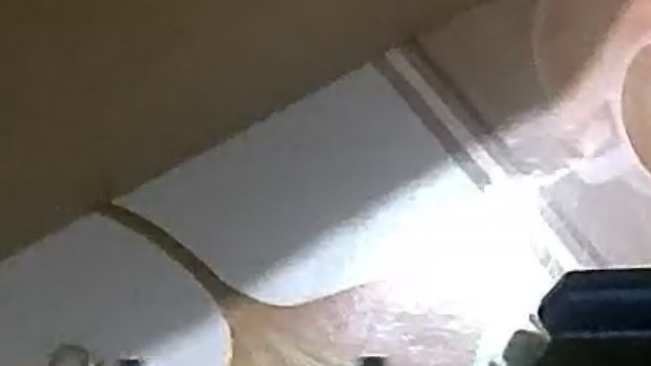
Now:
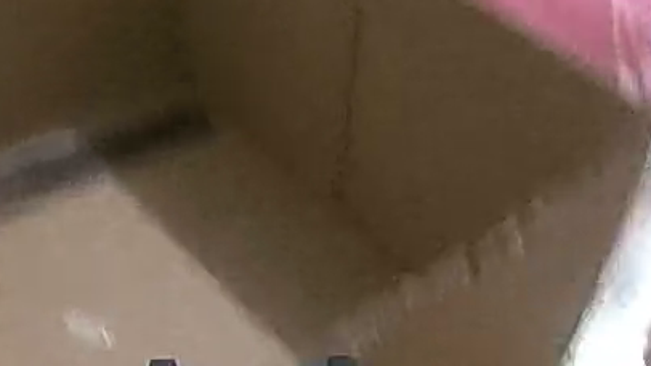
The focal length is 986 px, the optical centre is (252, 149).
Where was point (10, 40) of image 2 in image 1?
out of view
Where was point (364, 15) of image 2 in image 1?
out of view
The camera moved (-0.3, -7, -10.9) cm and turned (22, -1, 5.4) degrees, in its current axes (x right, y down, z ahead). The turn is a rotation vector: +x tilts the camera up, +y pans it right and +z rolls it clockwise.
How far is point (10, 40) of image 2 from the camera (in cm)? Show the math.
Match in image 1: out of view, so can't triangulate
Depth by eye ~ 36.4 cm
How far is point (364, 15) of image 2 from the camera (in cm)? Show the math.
Match in image 1: out of view, so can't triangulate
Depth by eye ~ 31.5 cm
